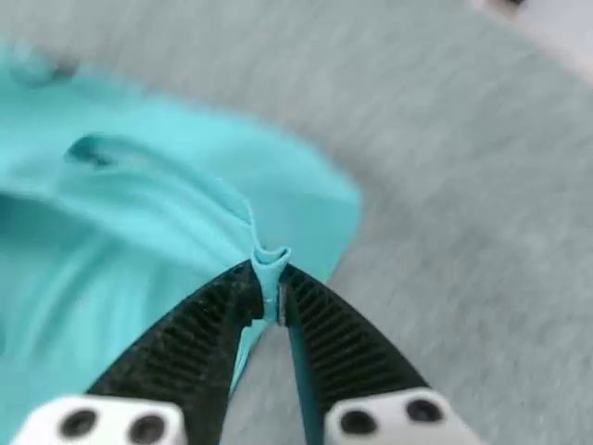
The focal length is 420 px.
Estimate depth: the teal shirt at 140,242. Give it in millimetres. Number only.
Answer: 245
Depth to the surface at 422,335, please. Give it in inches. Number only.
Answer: 11.9
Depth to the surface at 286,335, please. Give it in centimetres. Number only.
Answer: 27.7
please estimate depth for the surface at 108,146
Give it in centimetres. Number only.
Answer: 23.7
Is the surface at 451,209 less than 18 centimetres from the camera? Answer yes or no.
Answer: no
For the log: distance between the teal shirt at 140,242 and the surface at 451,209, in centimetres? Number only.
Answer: 21.4
